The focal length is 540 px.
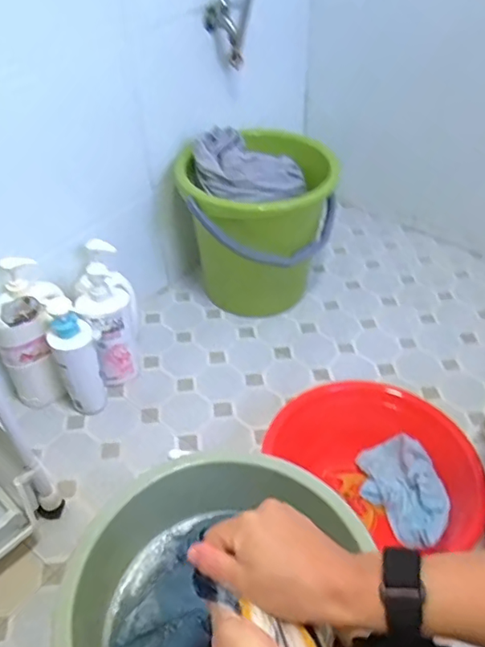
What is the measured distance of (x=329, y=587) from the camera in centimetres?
35.4

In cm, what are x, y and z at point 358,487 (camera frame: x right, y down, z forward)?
(19.8, 28.0, 91.2)

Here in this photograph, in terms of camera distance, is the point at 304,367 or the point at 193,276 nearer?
the point at 304,367

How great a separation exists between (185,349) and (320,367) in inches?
11.40

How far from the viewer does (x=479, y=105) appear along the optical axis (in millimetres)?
1397

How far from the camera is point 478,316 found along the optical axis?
4.017ft

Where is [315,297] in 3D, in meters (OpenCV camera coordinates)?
(0.173, -0.061, 1.258)

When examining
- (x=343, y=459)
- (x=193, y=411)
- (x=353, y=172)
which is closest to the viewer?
(x=343, y=459)

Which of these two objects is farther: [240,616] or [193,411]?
[193,411]

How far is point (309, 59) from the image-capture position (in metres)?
1.65

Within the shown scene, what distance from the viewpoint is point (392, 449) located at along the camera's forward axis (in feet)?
3.10

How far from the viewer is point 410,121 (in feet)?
5.28

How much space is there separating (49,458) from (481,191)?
143.6 cm

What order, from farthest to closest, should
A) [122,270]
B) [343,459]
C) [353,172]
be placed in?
[353,172] → [122,270] → [343,459]

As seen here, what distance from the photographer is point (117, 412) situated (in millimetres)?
1025

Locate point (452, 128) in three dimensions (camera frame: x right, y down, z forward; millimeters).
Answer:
(598, -554, 1522)

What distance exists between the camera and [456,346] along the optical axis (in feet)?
3.79

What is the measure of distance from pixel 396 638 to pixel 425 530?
20.43 inches

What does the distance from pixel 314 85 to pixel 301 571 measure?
5.378ft

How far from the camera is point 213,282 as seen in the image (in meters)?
1.20

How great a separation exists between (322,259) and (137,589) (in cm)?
92.7

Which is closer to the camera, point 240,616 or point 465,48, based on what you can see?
point 240,616

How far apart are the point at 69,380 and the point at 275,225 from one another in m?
0.48
